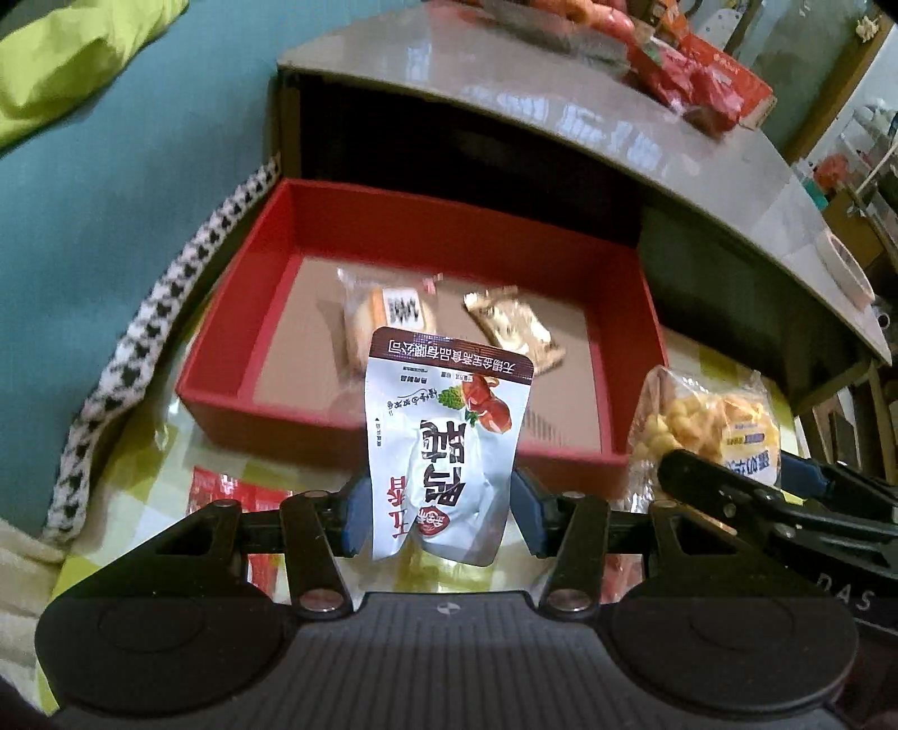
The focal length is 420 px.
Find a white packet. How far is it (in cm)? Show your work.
Pixel: (444, 401)
Edges: (421, 541), (455, 339)
Apparent span = sqrt((455 - 421)**2 + (541 - 339)**2) = 205 px
True span ~ 7.4 cm
Distance from the camera = focal length * true span / apparent span = 420 * 7.4 / 205 = 15.2 cm
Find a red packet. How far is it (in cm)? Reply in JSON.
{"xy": [207, 487], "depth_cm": 21.8}
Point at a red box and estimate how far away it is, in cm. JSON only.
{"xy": [341, 221], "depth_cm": 30.3}
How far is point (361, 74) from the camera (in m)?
0.223
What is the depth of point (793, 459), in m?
0.150
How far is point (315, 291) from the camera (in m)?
0.309
